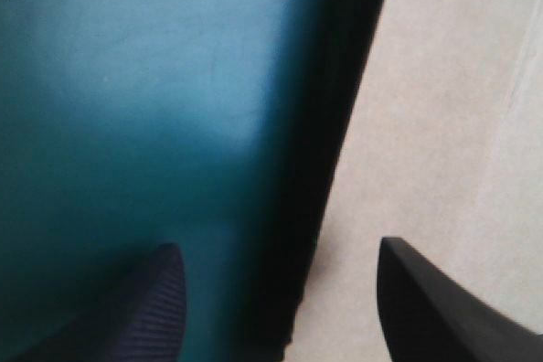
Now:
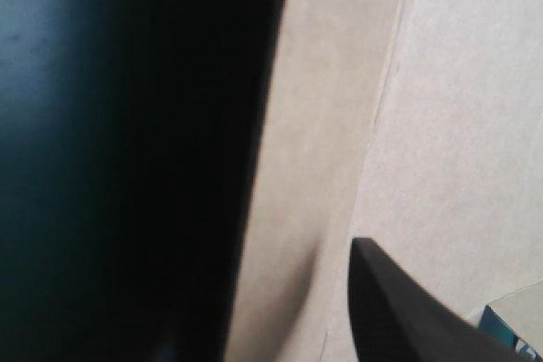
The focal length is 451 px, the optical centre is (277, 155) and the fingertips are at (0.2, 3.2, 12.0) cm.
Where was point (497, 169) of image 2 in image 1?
out of view
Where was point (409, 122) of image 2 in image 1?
[542, 107]
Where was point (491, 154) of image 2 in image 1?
out of view
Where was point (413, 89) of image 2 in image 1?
out of view
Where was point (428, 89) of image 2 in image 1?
out of view
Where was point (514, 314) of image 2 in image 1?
out of view
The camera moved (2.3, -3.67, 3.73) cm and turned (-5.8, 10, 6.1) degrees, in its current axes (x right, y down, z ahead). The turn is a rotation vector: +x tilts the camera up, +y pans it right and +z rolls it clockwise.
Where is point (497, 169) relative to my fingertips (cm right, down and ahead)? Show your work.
Match in image 1: out of view, so can't triangulate
Depth by eye: about 23.5 cm
Right of the camera = (x - centre x) * depth / focal length = (497 - 277) * 23.5 / 451 = 11.5 cm
Down from the camera = (y - centre y) * depth / focal length = (169 - 155) * 23.5 / 451 = 0.7 cm
From the fingertips = (right, down, depth) - fingertips = (11.5, 0.7, 23.5) - (0.2, 3.2, 12.0) = (11.3, -2.5, 11.5) cm
Between the fingers? no
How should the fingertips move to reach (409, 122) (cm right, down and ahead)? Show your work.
Match in image 1: (542, 107)
Lens distortion: small
Corrected for the turn = (542, 107) rotated by (5.8, -10, -6.1) degrees = (441, 44)
Shift in y = 44 - 122 = -78 px
Pixels from centre = 44 - 155 = -111 px
Depth = (focal length * move down - pixels from centre * move ahead) / shift = (451 * (-3.67) - (-111) * 3.73) / (-78) = (-1655.17 - (-414.03)) / (-78) = -1241.14 / (-78) = 15.9 cm
Right of the camera = (x - centre x) * depth / focal length = (409 - 277) * 15.9 / 451 = 4.7 cm
Down from the camera = (y - centre y) * depth / focal length = (122 - 155) * 15.9 / 451 = -1.2 cm
From the fingertips = (right, down, depth) - fingertips = (4.7, -1.2, 15.9) - (0.2, 3.2, 12.0) = (4.5, -4.4, 3.9) cm
Between the fingers? no
